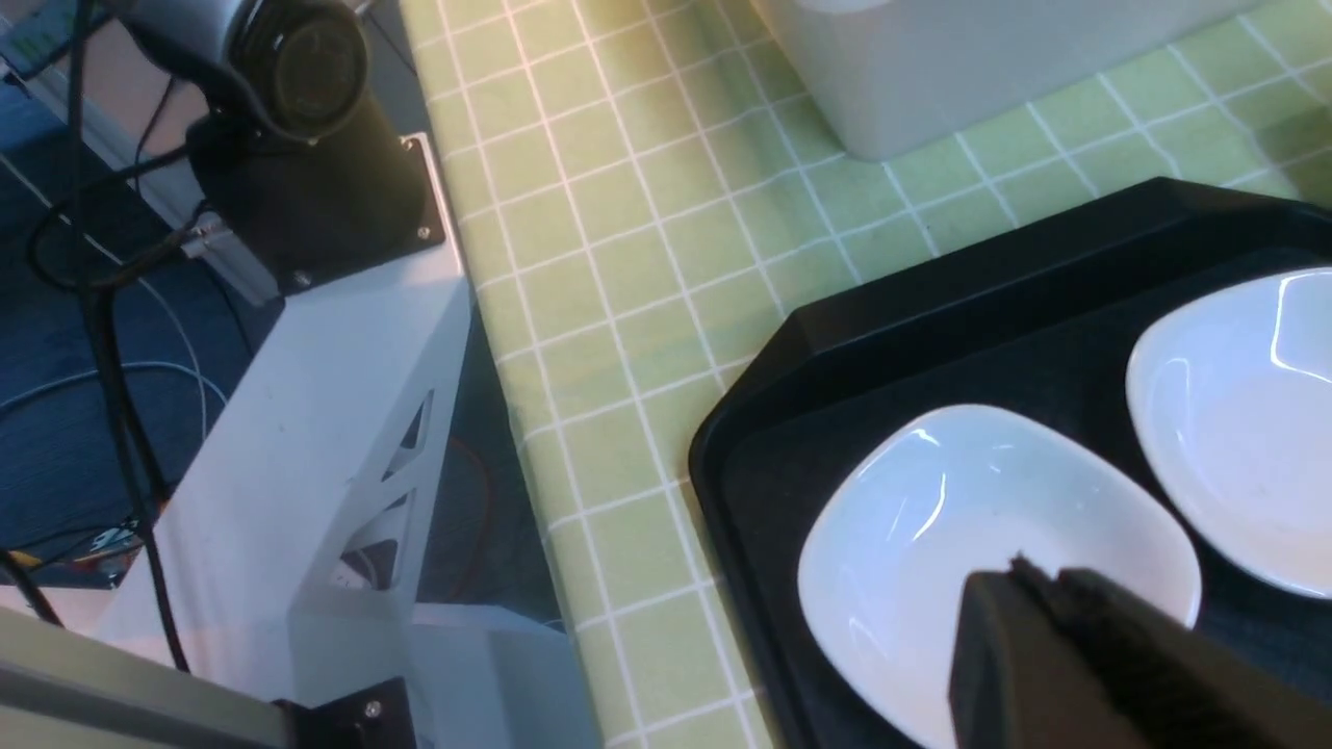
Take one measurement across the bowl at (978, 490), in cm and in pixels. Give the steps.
Real size ≈ 13.2 cm
Edges: (818, 643), (1132, 482)
Apparent size = √((1132 − 818)² + (643 − 482)²) = 353 px
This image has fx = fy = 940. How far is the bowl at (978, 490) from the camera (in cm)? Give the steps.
Depth = focal length × real size / apparent size = 940 × 13.2 / 353 = 35.2 cm
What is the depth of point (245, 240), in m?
0.489
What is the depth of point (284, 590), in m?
0.507
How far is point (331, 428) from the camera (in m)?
0.525
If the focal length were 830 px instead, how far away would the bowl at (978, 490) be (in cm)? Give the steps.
Depth = focal length × real size / apparent size = 830 × 13.2 / 353 = 31.0 cm
